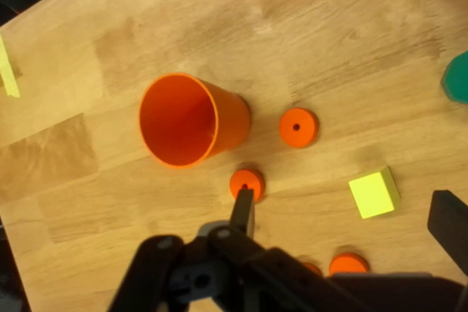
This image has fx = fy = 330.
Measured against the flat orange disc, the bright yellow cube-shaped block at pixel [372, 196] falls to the right in the image.
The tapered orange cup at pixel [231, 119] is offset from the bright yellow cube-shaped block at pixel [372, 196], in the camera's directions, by 11.7 centimetres left, 6.4 centimetres up and 0.5 centimetres forward.
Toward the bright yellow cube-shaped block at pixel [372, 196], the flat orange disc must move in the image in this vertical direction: down.
